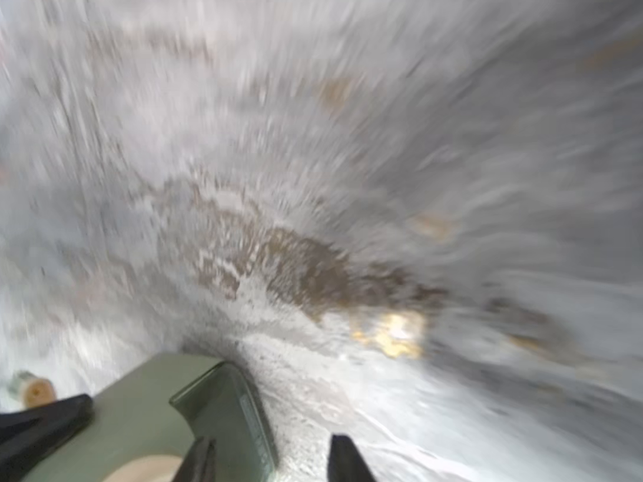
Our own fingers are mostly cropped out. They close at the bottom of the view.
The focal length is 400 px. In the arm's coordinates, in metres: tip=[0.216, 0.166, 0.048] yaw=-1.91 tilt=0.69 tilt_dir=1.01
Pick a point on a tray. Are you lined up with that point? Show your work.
Tray: pixel (225, 428)
Where the gripper would land if it went straight down: (358, 374)
Error right in the image ≈ -0.044 m
Error up in the image ≈ -0.034 m
Image right, in the arm's axes = (cos(yaw), sin(yaw)) = (cos(-1.91), sin(-1.91)) = (-0.333, -0.943)
Image up, in the arm's axes = (-sin(yaw), cos(yaw)) = (0.943, -0.333)
Move = error right · image right + error up · image up = -0.044 · (-0.333, -0.943) + (-0.034) · (0.943, -0.333) = (-0.017, 0.053) m
Target = tip + move = (0.216, 0.166) + (-0.017, 0.053) = (0.199, 0.219) m
Length of the move = √((-0.017)² + 0.053²) = 0.056 m
Lined up (within 0.02 m)? 0.056 ≥ 0.02, so no
